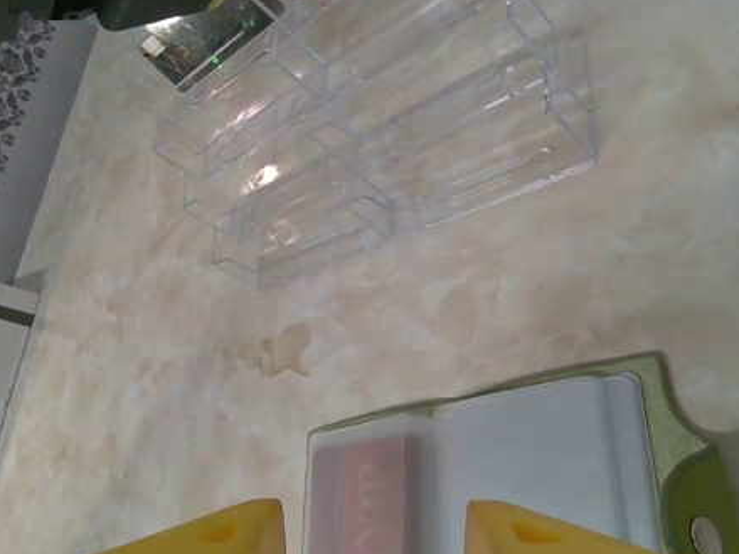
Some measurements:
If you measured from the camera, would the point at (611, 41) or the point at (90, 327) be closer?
The point at (611, 41).
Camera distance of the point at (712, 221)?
7.8 inches.
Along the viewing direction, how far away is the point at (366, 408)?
11.0 inches.
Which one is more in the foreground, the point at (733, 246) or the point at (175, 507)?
The point at (733, 246).
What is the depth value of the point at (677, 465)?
6.8 inches.
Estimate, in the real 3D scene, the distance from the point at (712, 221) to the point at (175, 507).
11.7 inches.
